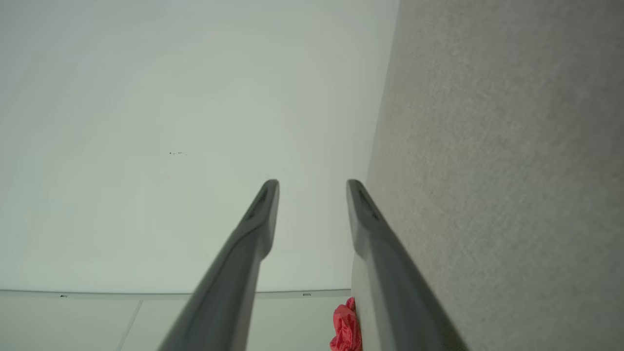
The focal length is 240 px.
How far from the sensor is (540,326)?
5.06 inches

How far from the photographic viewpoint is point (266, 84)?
561 mm

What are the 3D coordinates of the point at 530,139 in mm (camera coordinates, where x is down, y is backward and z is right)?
(-19, -131, 125)

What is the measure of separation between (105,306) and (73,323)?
0.11 m

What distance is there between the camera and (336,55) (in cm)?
52.5

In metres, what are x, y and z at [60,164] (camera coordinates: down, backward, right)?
(-0.025, -0.667, -0.737)

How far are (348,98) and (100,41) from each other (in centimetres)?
56.3

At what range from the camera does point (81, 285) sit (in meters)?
1.06

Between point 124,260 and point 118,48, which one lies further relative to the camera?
point 124,260

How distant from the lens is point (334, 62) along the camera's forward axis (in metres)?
0.53

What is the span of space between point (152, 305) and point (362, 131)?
1.07 m

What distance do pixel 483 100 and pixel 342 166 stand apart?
0.55 m

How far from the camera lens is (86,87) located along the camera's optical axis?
1.787 ft

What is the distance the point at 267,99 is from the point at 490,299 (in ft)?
1.80

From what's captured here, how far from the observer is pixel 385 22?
0.49 metres

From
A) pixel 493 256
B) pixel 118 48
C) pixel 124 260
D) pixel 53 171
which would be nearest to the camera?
pixel 493 256

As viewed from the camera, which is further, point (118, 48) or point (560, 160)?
point (118, 48)

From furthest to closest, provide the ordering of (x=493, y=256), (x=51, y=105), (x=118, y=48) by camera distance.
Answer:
(x=51, y=105), (x=118, y=48), (x=493, y=256)

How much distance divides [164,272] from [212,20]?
100.0 centimetres

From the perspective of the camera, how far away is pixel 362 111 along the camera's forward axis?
0.60m

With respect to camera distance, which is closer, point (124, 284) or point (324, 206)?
point (324, 206)

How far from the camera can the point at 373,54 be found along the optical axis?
52.4cm

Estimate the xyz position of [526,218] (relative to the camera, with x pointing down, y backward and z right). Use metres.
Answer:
(0.027, -0.136, 0.127)
